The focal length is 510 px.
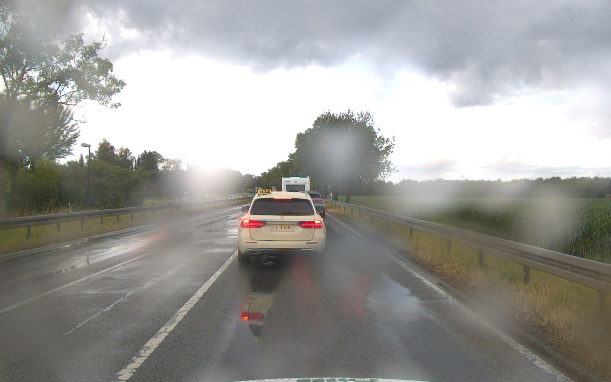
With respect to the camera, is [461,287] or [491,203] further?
[491,203]

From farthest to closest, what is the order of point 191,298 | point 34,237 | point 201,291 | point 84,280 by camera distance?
point 34,237 > point 84,280 > point 201,291 > point 191,298

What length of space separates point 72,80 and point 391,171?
4302cm

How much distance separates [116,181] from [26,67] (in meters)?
34.9

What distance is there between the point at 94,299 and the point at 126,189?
55079mm

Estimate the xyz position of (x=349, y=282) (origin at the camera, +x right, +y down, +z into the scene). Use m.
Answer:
(0.64, 1.51, 8.55)

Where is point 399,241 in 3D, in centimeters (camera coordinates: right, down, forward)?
(255, 146, 1466)

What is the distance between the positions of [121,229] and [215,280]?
14.2 meters

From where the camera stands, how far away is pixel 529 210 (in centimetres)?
2432

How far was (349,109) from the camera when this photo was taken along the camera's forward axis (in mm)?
63926

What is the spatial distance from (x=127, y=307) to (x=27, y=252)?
27.8 feet

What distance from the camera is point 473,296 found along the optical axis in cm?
752

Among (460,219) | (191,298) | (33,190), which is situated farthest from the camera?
(33,190)

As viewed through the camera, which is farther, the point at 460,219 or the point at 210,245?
the point at 460,219

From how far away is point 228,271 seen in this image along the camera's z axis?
32.2ft

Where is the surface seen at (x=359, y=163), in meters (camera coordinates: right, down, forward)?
(5.95, -2.85, 62.78)

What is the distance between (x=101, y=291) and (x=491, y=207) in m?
27.1

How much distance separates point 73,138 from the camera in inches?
2426

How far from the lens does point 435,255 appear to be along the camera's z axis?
1146 centimetres

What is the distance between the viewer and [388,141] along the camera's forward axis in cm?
6110

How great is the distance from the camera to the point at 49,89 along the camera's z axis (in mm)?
22696

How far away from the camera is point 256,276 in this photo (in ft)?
31.6

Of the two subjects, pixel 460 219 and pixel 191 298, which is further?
pixel 460 219
